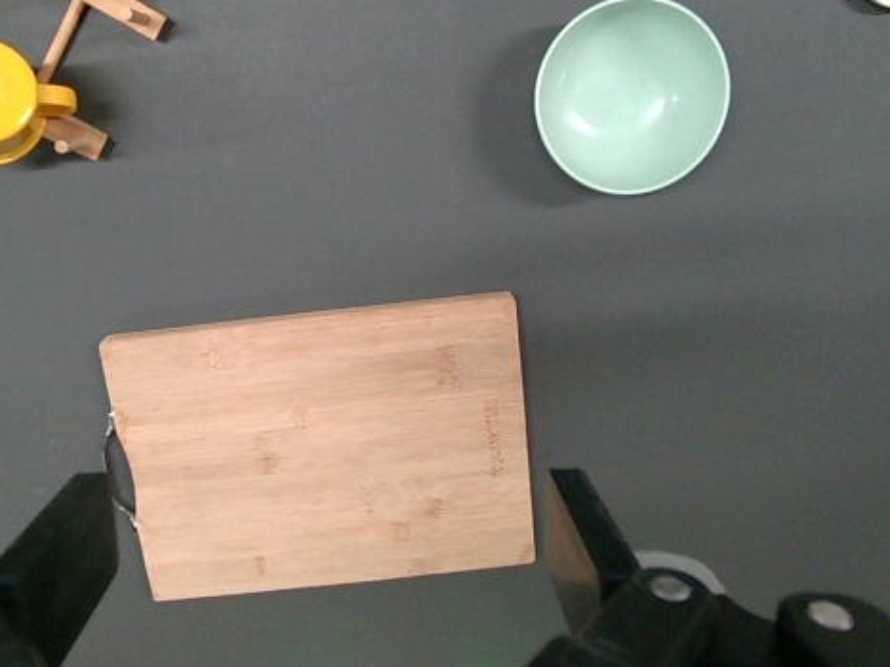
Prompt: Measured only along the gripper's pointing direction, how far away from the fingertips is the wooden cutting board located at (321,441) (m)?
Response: 0.424 m

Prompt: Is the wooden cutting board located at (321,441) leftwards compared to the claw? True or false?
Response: True

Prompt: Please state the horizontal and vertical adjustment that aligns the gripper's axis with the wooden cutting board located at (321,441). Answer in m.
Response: Left: 0.038 m, down: 0.140 m

